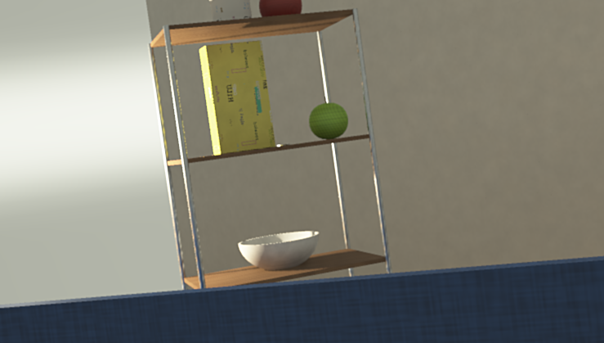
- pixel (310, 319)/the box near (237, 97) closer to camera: pixel (310, 319)
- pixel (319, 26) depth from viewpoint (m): 1.48
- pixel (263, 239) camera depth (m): 1.50
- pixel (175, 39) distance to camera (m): 1.40
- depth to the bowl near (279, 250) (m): 1.38
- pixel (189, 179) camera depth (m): 1.29
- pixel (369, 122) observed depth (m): 1.37
